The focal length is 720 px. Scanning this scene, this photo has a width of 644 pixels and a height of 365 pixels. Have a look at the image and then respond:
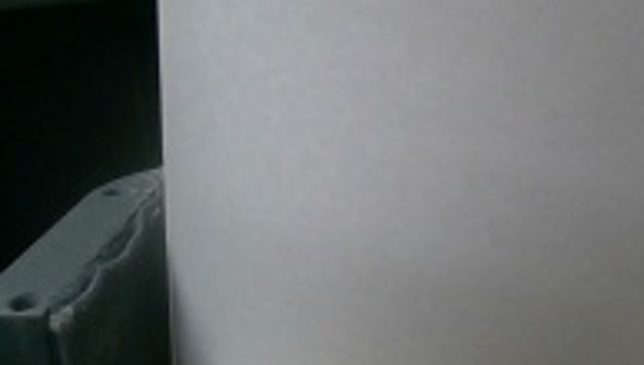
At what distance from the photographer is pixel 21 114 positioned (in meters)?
1.181

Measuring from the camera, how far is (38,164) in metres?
1.222

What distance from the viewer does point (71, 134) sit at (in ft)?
4.127

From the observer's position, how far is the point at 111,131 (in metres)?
1.319
